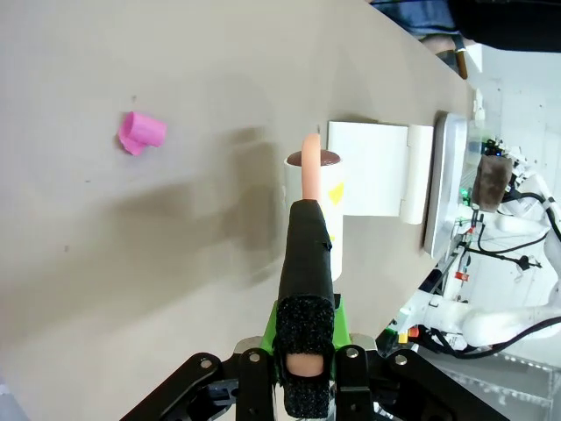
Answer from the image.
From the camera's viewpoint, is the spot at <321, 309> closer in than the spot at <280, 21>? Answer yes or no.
yes
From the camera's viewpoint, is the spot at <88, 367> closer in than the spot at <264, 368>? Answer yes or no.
no
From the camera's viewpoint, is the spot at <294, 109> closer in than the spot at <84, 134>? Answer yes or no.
no
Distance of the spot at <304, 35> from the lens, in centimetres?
26.0cm
